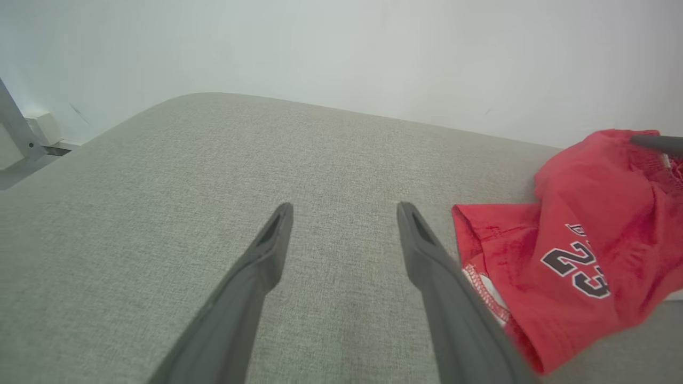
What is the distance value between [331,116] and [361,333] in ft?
1.028

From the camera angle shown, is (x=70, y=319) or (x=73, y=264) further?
(x=73, y=264)

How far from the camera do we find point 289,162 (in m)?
0.272

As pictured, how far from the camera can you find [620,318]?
16.8cm

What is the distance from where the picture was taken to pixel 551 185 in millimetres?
226

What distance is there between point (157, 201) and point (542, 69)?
28.01 inches

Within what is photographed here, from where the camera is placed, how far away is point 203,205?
21.6 centimetres

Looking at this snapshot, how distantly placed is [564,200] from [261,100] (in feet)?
1.368

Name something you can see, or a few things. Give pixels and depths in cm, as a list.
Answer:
- garment (576, 250): 15.9 cm

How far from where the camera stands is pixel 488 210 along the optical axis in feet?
0.745

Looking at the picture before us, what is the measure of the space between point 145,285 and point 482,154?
0.386m

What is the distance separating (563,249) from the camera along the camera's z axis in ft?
0.532

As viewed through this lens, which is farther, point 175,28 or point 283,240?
point 175,28

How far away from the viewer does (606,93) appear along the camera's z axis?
1.745 feet

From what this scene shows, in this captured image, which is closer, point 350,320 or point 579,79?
point 350,320

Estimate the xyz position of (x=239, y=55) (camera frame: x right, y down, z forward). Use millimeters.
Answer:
(-221, -321, 555)

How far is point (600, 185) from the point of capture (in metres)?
0.211

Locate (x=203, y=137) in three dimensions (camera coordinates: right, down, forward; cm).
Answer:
(-16.3, -7.8, 30.3)
